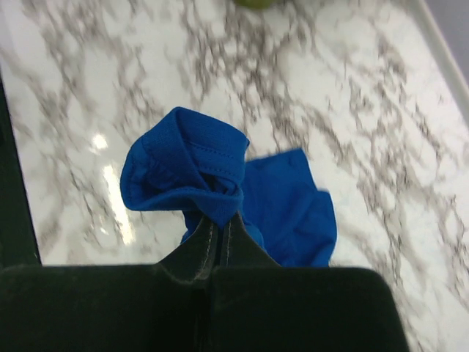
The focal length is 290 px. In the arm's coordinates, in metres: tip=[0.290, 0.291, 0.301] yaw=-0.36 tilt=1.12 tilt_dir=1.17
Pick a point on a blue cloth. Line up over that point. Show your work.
Blue cloth: pixel (186, 166)
Spot straight below the gripper: (224, 215)
Offset right in the picture ≈ -0.017 m
Offset up in the picture ≈ 0.017 m
Picture right, in the arm's axes = (cos(yaw), sin(yaw)) = (cos(-0.36), sin(-0.36)) = (0.936, -0.352)
Picture up, in the arm's axes = (-sin(yaw), cos(yaw)) = (0.352, 0.936)
Move = offset right × picture right + offset up × picture up = -0.017 × (0.936, -0.352) + 0.017 × (0.352, 0.936) = (-0.010, 0.022) m
Target = tip + move = (0.290, 0.291) + (-0.010, 0.022) = (0.280, 0.313) m
Length of the move = √((-0.010)² + 0.022²) = 0.024 m
Lined up before moving (within 0.02 m)? 0.024 ≥ 0.02, so no
